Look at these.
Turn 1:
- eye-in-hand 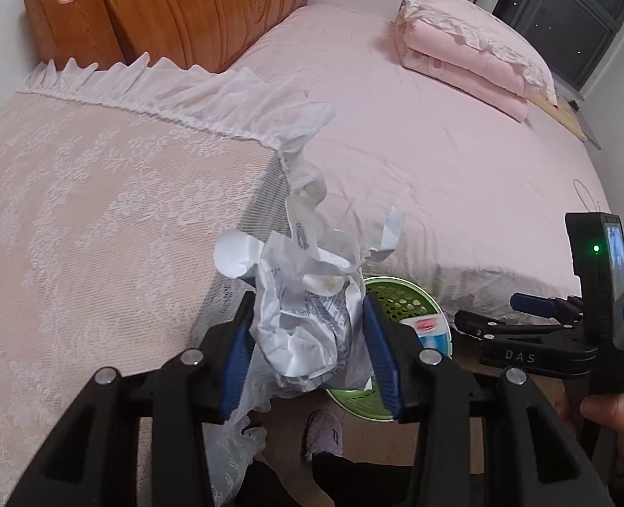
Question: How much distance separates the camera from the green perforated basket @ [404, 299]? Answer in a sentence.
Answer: The camera is 0.587 m from the green perforated basket @ [404, 299].

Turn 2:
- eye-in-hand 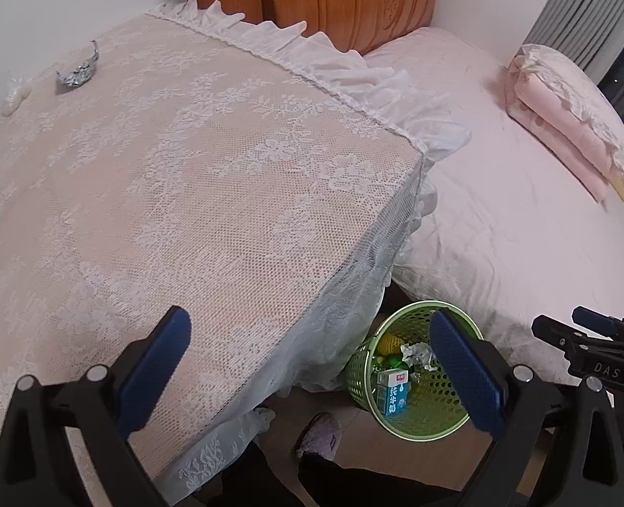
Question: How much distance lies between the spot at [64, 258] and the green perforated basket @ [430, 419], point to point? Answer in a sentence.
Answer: I get 0.657 m.

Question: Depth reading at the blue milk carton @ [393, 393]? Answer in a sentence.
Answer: I'd estimate 0.616 m.

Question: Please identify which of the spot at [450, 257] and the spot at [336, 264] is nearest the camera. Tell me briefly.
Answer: Should be the spot at [336, 264].

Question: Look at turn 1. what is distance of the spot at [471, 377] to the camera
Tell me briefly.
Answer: Close to 0.070 m.

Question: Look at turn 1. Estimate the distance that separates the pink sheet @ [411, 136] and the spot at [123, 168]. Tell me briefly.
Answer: approx 0.779 m

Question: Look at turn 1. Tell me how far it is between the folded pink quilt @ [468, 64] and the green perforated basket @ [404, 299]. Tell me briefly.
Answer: Around 0.981 m, point to point.

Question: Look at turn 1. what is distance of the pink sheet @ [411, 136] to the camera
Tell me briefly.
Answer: Roughly 0.791 m from the viewpoint.

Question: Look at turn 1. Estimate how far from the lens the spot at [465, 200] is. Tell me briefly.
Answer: 0.710 m, roughly.

